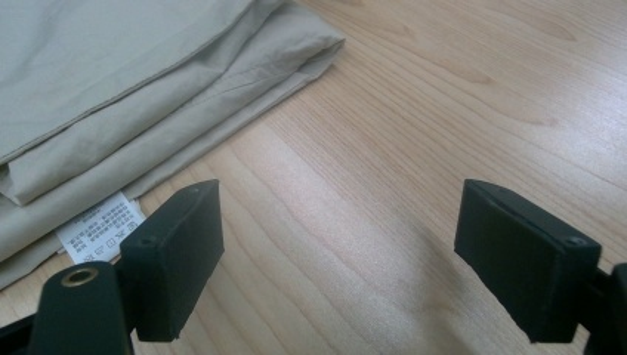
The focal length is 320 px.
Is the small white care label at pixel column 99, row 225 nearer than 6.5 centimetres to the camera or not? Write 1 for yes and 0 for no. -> 0
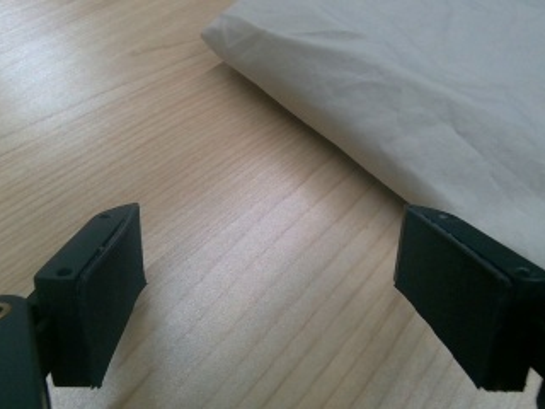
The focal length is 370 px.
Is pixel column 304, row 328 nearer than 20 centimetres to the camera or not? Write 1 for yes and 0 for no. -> 1
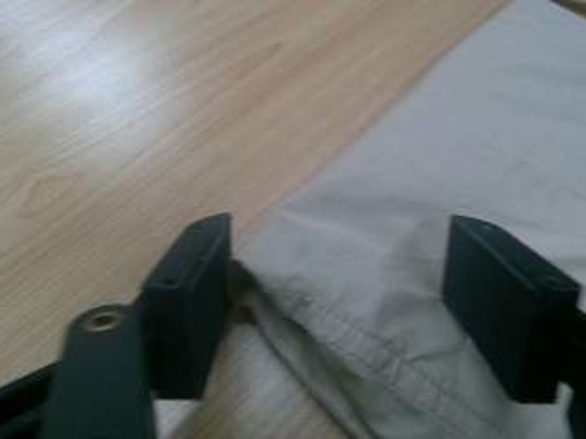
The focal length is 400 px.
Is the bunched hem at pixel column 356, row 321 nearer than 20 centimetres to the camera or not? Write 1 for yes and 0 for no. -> 1
